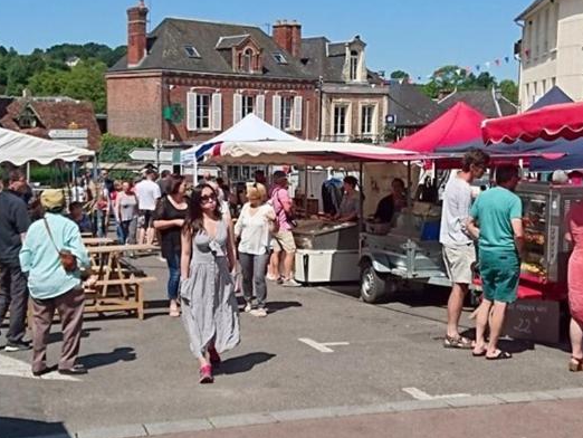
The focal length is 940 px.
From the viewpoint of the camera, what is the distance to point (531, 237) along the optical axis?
9.88 metres

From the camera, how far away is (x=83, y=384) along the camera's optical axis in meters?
7.76

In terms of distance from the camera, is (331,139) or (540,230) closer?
(540,230)

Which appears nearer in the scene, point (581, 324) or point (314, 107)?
point (581, 324)

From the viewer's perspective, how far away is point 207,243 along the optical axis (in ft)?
25.0

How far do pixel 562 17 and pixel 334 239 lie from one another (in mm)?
25454

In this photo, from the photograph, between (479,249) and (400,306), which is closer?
(479,249)

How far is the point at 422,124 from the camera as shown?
62.8 meters

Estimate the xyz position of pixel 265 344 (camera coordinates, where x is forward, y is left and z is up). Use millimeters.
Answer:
(9458, 255, -1250)

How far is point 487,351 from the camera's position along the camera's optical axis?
27.8ft

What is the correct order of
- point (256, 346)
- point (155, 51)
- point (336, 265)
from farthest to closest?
point (155, 51) → point (336, 265) → point (256, 346)

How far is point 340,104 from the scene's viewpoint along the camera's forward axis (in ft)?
197

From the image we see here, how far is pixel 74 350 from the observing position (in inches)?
321

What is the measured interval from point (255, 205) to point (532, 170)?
32.6 feet

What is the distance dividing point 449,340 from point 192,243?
2.91 m

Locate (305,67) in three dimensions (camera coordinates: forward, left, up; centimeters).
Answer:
(6013, -91, 964)

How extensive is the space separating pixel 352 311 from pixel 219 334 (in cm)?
419

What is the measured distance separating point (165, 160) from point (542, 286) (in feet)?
78.2

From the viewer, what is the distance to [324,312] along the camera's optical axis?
11.6 metres

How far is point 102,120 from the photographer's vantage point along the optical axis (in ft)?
243

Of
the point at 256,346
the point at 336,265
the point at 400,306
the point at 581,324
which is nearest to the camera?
the point at 581,324

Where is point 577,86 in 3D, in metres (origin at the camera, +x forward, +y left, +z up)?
(35.23, -10.95, 5.07)

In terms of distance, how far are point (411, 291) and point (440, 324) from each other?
277 centimetres
